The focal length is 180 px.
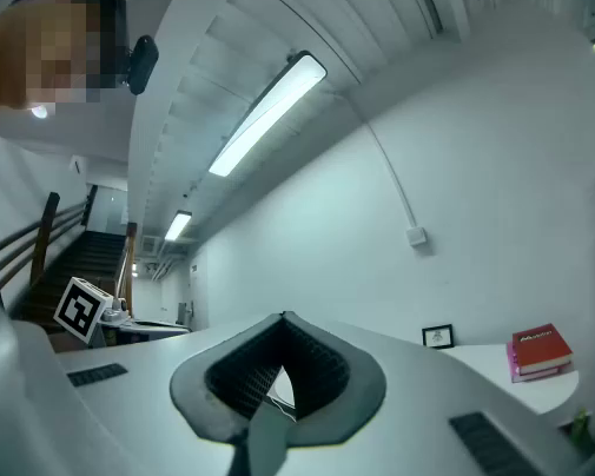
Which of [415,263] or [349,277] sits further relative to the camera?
[349,277]

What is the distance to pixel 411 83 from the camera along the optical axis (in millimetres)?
857

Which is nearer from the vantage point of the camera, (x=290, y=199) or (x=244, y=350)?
(x=244, y=350)

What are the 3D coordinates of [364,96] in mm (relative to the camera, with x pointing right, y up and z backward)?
(541, 1079, -1105)

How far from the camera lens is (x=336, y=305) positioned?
1.162 metres

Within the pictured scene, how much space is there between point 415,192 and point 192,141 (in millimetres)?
1846

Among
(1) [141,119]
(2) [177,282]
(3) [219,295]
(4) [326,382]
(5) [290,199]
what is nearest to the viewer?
(4) [326,382]

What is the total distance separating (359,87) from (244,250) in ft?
6.469

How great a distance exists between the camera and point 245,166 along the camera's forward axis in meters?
1.917

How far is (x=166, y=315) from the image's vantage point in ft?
13.879

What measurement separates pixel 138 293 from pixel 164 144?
5.028 metres

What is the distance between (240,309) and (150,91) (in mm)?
2169

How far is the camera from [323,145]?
1.358m

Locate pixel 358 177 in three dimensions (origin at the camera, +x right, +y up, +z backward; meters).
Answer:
(0.416, 0.402, -1.133)

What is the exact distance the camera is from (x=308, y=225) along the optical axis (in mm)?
1402

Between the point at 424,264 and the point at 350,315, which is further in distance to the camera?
the point at 350,315

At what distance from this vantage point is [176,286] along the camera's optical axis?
4264 millimetres

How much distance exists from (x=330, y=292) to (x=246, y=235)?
122.0cm

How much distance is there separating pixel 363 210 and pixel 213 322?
2629 mm

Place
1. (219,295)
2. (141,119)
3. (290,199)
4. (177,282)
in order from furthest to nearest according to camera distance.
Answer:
(177,282), (219,295), (290,199), (141,119)

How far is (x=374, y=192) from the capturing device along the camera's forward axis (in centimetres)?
105.6

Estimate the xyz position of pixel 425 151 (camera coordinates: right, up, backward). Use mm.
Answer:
(743, 479, -842)

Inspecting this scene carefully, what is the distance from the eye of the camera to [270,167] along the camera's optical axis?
1825 mm
